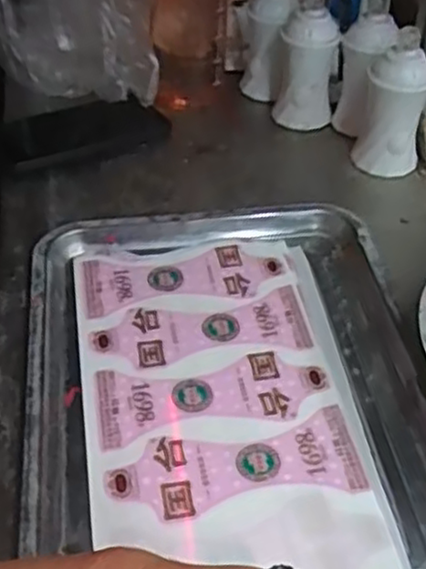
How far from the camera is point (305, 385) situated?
47.0 cm

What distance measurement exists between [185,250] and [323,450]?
0.687ft

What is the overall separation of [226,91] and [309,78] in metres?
0.09

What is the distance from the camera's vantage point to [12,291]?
531 millimetres

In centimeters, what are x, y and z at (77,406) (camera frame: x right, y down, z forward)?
(-8.7, 7.9, 45.5)

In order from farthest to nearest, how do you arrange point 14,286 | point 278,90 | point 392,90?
point 278,90 → point 392,90 → point 14,286

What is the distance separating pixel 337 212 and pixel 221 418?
0.22m

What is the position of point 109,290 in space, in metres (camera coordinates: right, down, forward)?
(-0.077, 0.006, 0.535)

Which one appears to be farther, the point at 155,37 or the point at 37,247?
the point at 155,37

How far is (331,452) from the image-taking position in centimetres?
43.0

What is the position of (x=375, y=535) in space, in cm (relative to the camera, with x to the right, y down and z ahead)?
(9.1, 14.1, 38.9)

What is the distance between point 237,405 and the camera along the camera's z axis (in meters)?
0.46

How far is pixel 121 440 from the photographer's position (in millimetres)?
436

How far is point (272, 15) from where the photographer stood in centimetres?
71.2

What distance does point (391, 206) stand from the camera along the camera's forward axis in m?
0.65

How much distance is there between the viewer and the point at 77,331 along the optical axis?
0.50 m

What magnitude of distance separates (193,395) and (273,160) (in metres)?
0.30

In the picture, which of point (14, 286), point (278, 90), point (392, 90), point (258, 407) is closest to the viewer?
point (258, 407)

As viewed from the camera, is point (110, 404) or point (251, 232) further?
point (251, 232)

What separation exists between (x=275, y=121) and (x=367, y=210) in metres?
0.15

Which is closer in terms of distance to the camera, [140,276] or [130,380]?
[130,380]

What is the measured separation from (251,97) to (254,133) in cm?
6.6

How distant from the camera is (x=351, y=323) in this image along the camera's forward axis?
0.52m
